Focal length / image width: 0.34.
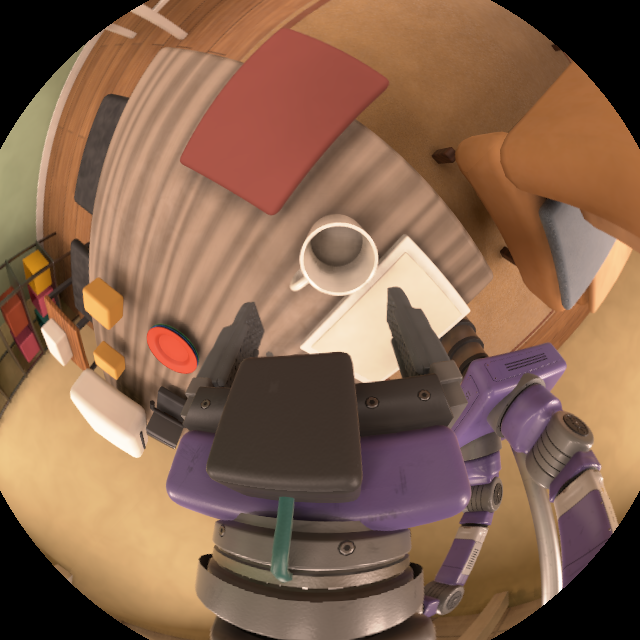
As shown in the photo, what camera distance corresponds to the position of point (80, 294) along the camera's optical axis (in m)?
0.67

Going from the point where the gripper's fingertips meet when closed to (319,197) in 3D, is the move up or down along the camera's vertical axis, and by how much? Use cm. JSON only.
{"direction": "up", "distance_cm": 16.7}

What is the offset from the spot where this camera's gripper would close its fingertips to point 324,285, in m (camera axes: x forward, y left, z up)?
(0.115, -0.004, 0.036)

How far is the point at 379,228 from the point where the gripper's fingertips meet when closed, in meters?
0.21

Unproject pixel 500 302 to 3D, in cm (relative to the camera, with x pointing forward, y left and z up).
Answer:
(118.4, -128.8, 12.5)

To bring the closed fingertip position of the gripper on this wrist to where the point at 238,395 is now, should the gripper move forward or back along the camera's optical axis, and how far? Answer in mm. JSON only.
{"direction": "back", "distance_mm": 110}

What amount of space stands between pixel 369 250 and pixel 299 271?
107 millimetres

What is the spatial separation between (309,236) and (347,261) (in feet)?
0.38

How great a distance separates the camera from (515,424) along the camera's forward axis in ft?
0.84

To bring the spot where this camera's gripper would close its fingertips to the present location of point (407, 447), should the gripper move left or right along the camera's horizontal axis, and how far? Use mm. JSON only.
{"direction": "right", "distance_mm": 23}

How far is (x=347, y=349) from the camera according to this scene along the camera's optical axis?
0.41 meters

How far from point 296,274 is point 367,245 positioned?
0.11 m

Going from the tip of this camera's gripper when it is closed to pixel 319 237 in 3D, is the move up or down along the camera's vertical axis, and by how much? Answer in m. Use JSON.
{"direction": "up", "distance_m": 0.115}

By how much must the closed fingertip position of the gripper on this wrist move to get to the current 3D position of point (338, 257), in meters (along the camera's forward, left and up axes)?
(0.166, -0.027, 0.089)

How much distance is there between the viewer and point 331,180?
262 mm

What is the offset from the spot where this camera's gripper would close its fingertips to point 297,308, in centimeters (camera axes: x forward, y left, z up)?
(22.9, 4.1, 1.3)

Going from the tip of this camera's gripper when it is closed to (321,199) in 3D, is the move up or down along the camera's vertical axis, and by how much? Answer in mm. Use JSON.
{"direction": "up", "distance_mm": 164}

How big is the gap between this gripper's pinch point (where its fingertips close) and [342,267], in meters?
0.19

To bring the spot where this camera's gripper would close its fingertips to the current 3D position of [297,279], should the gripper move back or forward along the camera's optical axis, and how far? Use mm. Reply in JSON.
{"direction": "forward", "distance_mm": 144}

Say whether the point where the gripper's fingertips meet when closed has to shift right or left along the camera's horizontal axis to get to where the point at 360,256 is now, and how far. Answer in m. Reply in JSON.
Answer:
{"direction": "right", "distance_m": 0.058}
